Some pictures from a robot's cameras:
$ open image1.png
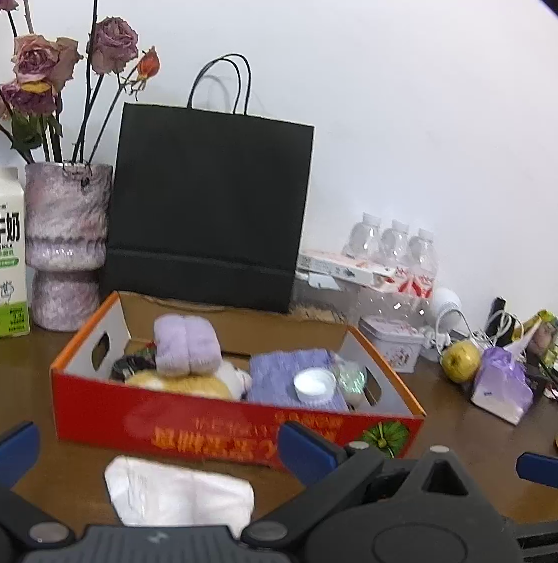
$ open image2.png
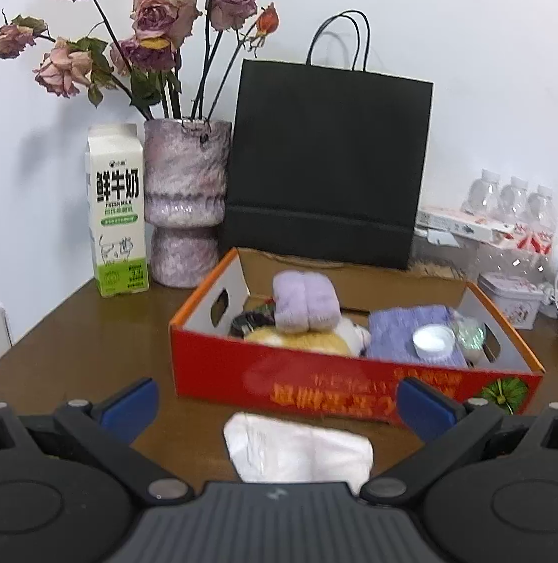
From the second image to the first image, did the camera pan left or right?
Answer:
right
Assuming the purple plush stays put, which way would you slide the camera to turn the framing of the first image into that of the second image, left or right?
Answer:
left
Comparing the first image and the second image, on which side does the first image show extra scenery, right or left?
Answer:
right
